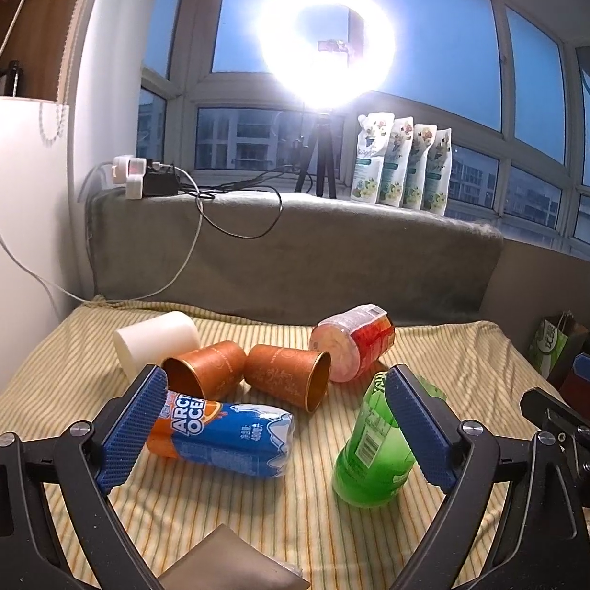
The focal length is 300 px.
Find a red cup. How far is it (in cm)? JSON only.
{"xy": [281, 372], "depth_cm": 29.9}
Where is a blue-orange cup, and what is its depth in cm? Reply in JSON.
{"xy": [220, 435], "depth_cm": 21.0}
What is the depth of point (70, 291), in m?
0.491
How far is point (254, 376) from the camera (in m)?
0.317
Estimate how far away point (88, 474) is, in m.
0.048
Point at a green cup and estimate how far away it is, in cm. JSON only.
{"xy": [373, 451], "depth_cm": 17.2}
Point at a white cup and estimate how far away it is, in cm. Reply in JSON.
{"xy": [155, 345], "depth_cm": 30.8}
